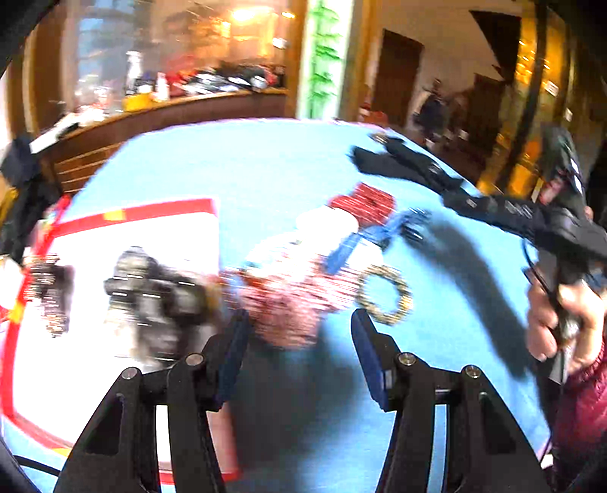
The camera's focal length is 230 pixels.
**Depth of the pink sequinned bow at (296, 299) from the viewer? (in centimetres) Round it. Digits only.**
16

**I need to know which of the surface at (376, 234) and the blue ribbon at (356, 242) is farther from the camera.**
surface at (376, 234)

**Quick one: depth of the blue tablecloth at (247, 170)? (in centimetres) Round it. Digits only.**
36

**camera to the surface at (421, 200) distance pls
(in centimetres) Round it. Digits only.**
35

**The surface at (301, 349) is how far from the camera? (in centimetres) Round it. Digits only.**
17

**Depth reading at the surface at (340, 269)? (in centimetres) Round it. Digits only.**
18

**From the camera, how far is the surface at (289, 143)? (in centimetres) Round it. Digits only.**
47

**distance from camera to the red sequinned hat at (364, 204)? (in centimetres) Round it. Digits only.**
27

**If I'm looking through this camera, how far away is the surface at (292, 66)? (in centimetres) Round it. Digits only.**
61

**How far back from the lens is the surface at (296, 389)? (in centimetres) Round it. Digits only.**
14

